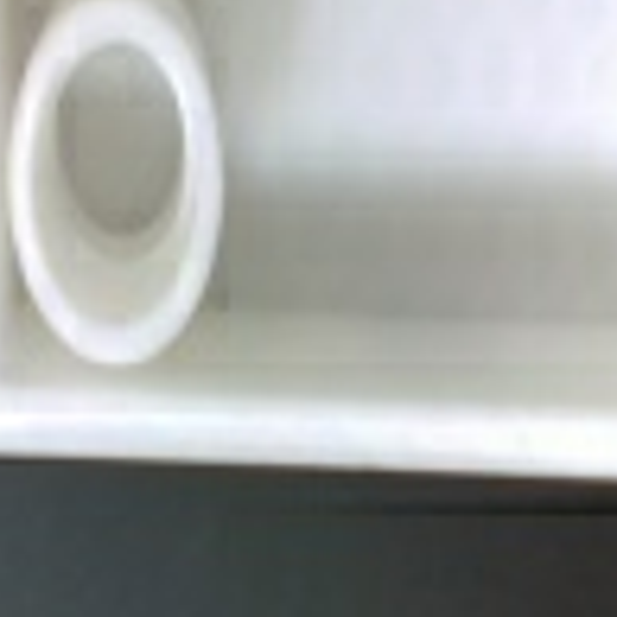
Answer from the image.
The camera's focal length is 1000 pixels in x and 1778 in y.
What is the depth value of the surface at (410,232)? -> 7.2 inches.
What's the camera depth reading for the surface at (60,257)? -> 6.1 inches.
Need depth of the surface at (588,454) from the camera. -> 6.5 inches.
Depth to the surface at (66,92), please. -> 6.7 inches.
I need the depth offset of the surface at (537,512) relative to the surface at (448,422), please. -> 1.7 inches.
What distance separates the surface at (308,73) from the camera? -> 6.9 inches.
